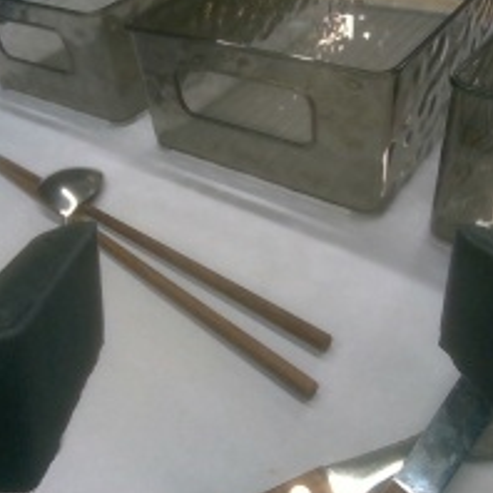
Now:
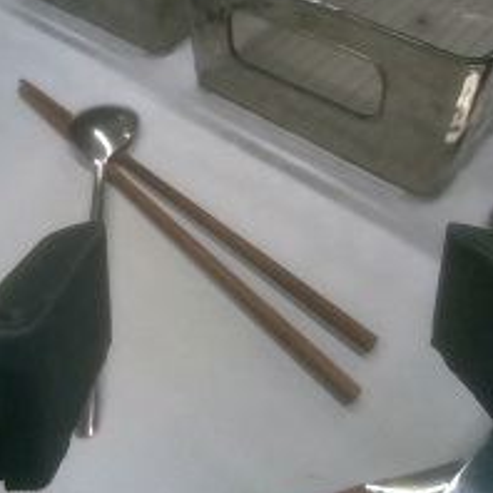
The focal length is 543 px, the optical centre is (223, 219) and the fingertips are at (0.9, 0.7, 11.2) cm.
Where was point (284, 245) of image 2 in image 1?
[240, 267]
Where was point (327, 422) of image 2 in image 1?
[287, 419]
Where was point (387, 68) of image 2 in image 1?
[313, 95]
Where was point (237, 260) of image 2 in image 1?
[196, 284]
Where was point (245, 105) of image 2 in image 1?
[202, 156]
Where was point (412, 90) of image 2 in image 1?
[337, 112]
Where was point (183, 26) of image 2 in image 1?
[142, 96]
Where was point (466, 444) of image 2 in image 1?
[422, 422]
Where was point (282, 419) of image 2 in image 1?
[242, 421]
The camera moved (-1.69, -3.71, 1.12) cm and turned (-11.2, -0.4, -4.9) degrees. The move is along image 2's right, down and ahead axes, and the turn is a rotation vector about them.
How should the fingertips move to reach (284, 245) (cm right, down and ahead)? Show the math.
In image 1: (240, 267)
Lens distortion: small
Without the rotation = (240, 267) rotated by (11.2, 0.4, 4.9) degrees = (244, 162)
Disparity in y = 162 - 245 = -83 px
Pixels from centre = 162 - 219 = -57 px
Depth = (focal length × move down - pixels from centre × move ahead) / disparity = (543 × (-3.71) - (-57) × 1.12) / (-83) = (-2014.53 - (-63.84)) / (-83) = -1950.69 / (-83) = 23.5 cm
Right of the camera = (x - centre x) × depth / focal length = (284 - 223) × 23.5 / 543 = 2.6 cm
Down from the camera = (y - centre y) × depth / focal length = (245 - 219) × 23.5 / 543 = 1.1 cm
Offset = (right, down, depth) - fingertips = (2.6, 1.1, 23.5) - (0.9, 0.7, 11.2) = (1.7, 0.4, 12.3) cm
Between the fingers? no
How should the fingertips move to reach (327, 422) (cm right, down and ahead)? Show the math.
In image 1: (287, 419)
Lens distortion: small
Without the rotation = (287, 419) rotated by (11.2, 0.4, 4.9) degrees = (275, 310)
Disparity in y = 310 - 422 = -112 px
Pixels from centre = 310 - 219 = 91 px
Depth = (focal length × move down - pixels from centre × move ahead) / disparity = (543 × (-3.71) - 91 × 1.12) / (-112) = (-2014.53 - 101.92) / (-112) = -2116.45 / (-112) = 18.9 cm
Right of the camera = (x - centre x) × depth / focal length = (327 - 223) × 18.9 / 543 = 3.6 cm
Down from the camera = (y - centre y) × depth / focal length = (422 - 219) × 18.9 / 543 = 7.1 cm
Offset = (right, down, depth) - fingertips = (3.6, 7.1, 18.9) - (0.9, 0.7, 11.2) = (2.7, 6.4, 7.7) cm
Between the fingers? no
